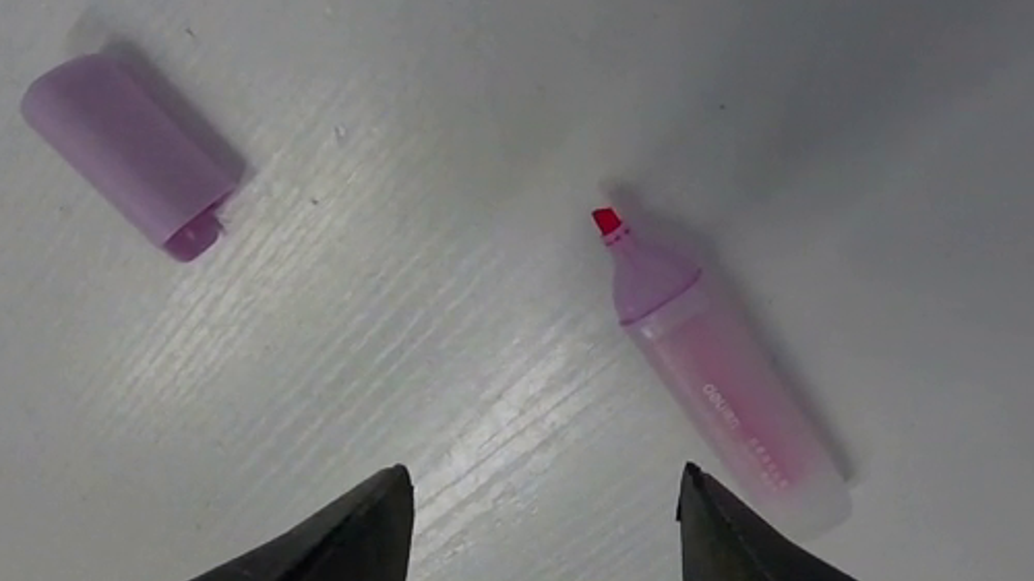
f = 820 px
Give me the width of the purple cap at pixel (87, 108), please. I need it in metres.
The purple cap at pixel (87, 108) is approximately 0.022 meters in width.

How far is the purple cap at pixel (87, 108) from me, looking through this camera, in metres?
Looking through the camera, the purple cap at pixel (87, 108) is about 0.169 meters away.

